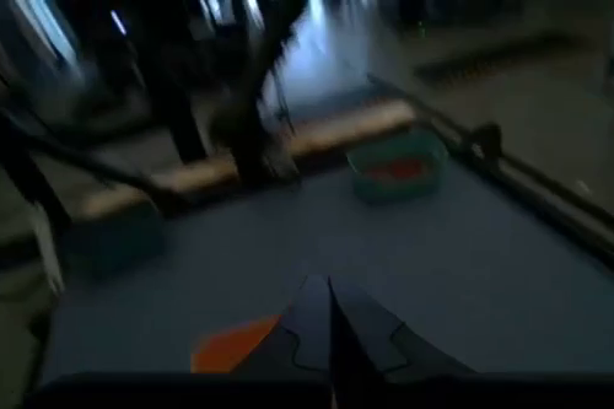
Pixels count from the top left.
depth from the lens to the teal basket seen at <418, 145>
Around 72.7 cm.
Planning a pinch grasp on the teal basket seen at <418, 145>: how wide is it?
16.2 cm, roughly.
